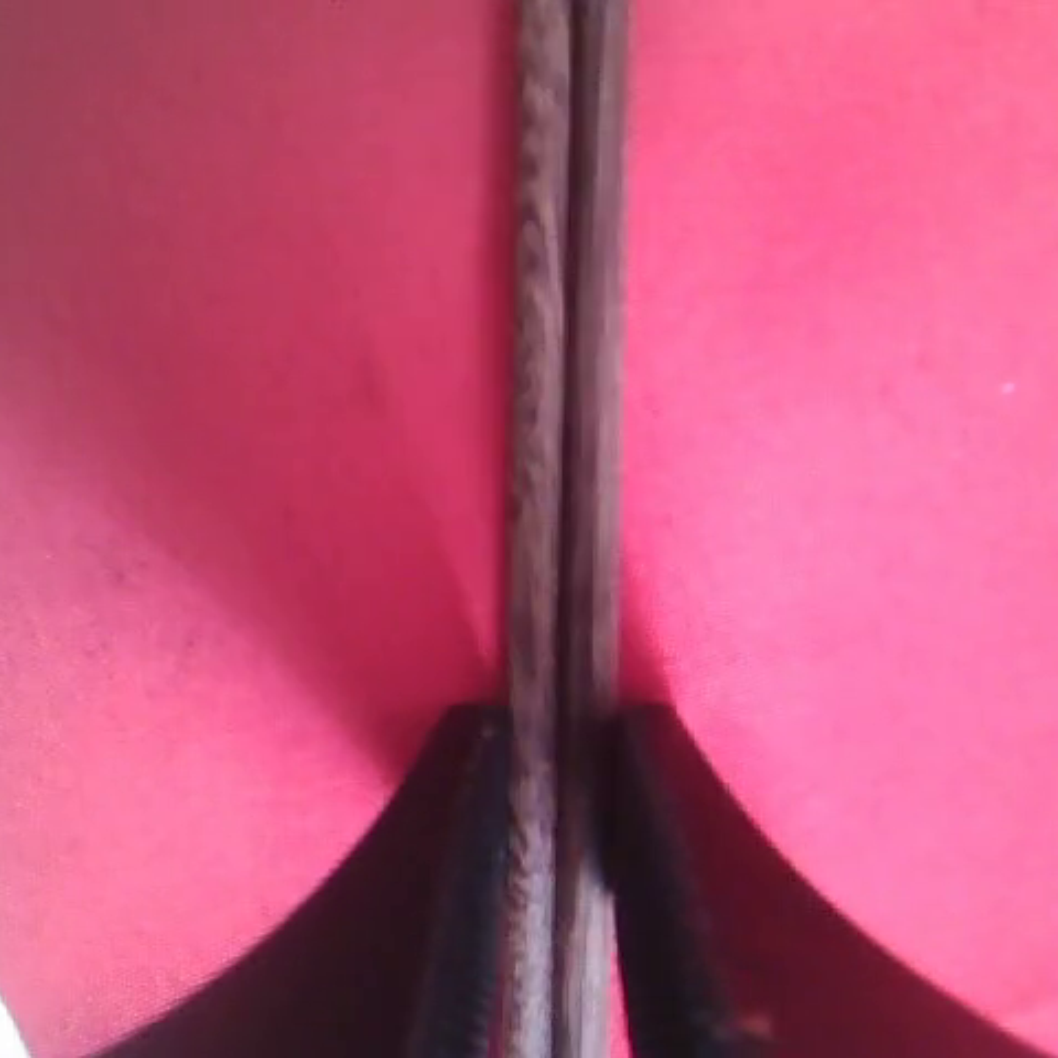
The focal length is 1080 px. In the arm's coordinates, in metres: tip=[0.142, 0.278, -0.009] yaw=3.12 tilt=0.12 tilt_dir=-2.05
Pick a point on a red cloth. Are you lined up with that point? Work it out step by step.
Red cloth: at (184, 247)
Going straight down, the gripper lands at: (544, 744)
Gap right in the image ≈ -0.039 m
Gap up in the image ≈ 0.055 m
Image right, in the arm's axes = (cos(yaw), sin(yaw)) = (cos(3.12), sin(3.12)) = (-1.000, 0.022)
Image up, in the arm's axes = (-sin(yaw), cos(yaw)) = (-0.022, -1.000)
Move = gap right * image right + gap up * image up = -0.039 * (-1.000, 0.022) + 0.055 * (-0.022, -1.000) = (0.038, -0.056) m
Target = tip + move = (0.142, 0.278) + (0.038, -0.056) = (0.180, 0.222) m
Length of the move = sqrt(0.038^2 + (-0.056)^2) = 0.068 m
Lined up (within 0.02 m)? 0.068 >= 0.02, so no
